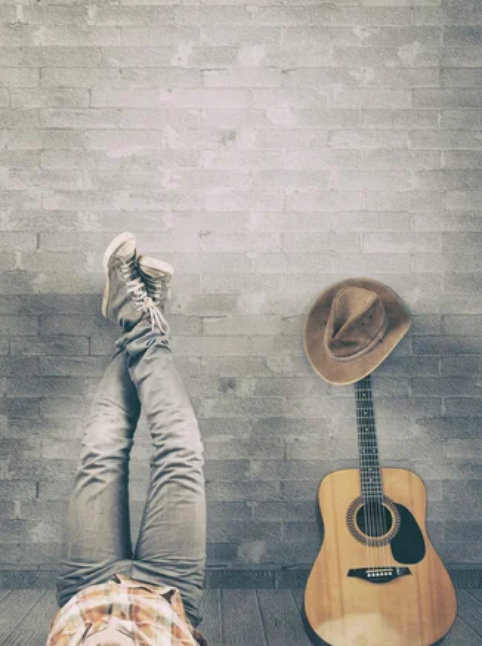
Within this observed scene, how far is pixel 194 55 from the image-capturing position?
10.9 feet

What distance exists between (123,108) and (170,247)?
0.57m

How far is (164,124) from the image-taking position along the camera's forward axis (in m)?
3.30

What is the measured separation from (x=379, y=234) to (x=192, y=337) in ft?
2.72

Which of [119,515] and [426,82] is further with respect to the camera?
[426,82]

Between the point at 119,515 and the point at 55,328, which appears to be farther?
the point at 55,328

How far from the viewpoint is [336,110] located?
10.9ft

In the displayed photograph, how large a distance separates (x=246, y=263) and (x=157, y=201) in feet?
1.38

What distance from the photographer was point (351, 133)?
3323 mm

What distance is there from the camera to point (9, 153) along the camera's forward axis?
3283mm

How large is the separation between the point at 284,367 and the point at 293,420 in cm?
21

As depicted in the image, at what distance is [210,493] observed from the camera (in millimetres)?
3241

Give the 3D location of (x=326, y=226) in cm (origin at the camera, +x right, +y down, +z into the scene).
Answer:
(33, -37, 330)

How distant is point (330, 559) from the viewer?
2526 millimetres

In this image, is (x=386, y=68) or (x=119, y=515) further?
(x=386, y=68)

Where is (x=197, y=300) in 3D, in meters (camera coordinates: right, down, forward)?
(-0.17, -0.09, 3.27)

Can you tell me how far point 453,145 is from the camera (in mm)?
3326

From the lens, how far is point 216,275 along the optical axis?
3.28 meters

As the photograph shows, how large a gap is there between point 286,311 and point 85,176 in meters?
0.94

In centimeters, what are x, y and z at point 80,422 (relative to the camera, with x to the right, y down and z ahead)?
(-62, 38, 324)

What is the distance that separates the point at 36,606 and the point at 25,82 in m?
1.98
